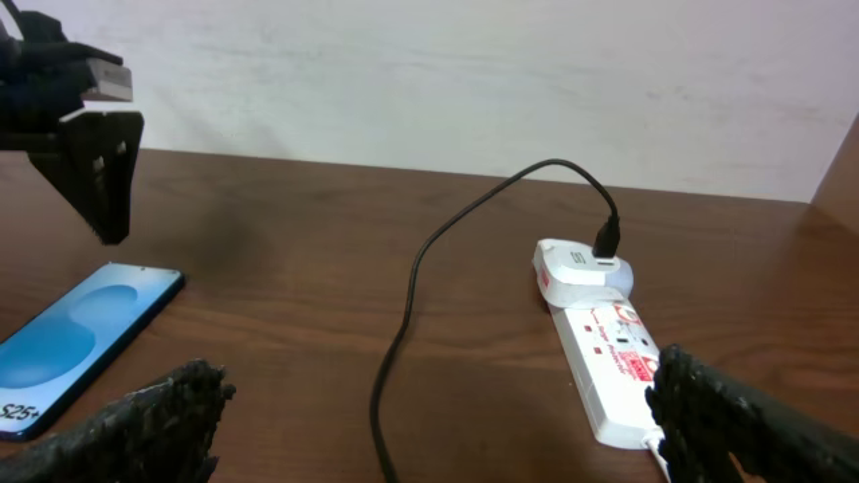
- Still short of the phone after the jaws advance 10 inches straight ahead?
- No
- The gripper must shift which way to line up with the phone, left or right?
- Left
